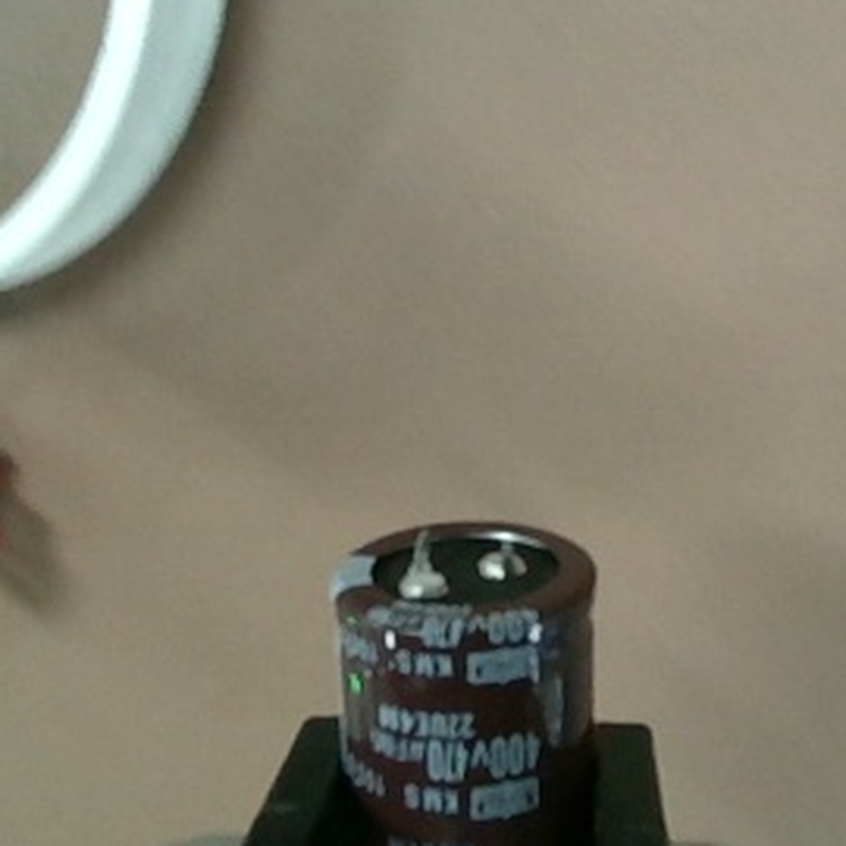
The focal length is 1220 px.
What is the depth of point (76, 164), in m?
0.225
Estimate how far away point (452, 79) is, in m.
0.224
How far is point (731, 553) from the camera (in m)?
0.231
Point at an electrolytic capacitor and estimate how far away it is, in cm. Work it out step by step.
Location: (459, 753)
Opposite edges: (343, 752), (593, 752)
Size in pixels = 593 - 343 = 250 px
Physical size ≈ 2.9 cm
Distance from the camera = focal length * physical size / size in pixels = 1220 * 2.9 / 250 = 14.2 cm
